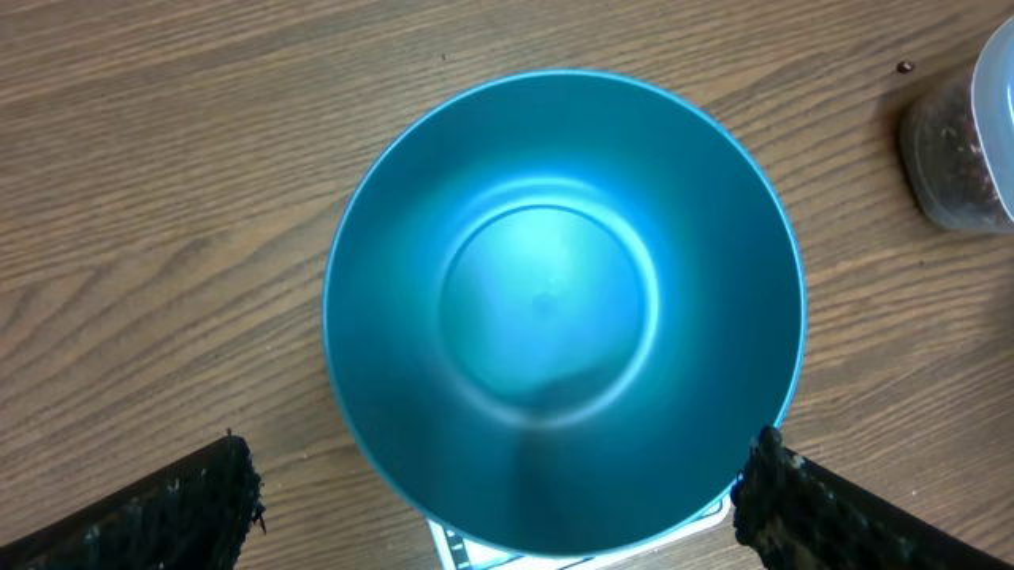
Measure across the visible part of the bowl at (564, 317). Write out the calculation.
Real span ~ 16.6 cm
Opposite edges: (414, 505), (710, 119)
Span in pixels = sqrt((710 - 414)**2 + (505 - 119)**2) = 486 px
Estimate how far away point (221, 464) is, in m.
0.085
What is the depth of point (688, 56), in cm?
28.7
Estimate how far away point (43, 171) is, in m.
0.254
